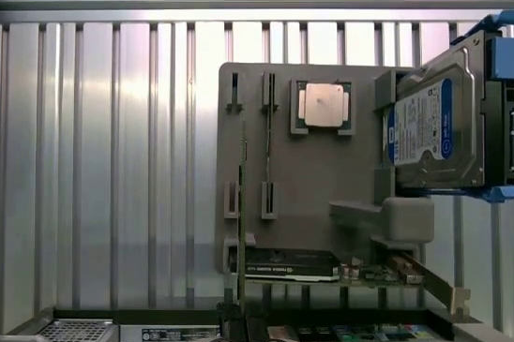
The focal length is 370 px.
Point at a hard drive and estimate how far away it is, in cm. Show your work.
Location: (447, 140)
Edges: (449, 51), (449, 188)
Apparent size = 188 − 51 = 137 px
Actual size ≈ 10.1 cm
Distance = focal length × actual size ÷ apparent size = 370 × 10.1 ÷ 137 = 27.3 cm
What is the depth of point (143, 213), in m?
0.38
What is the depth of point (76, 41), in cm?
39.3
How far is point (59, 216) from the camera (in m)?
0.38
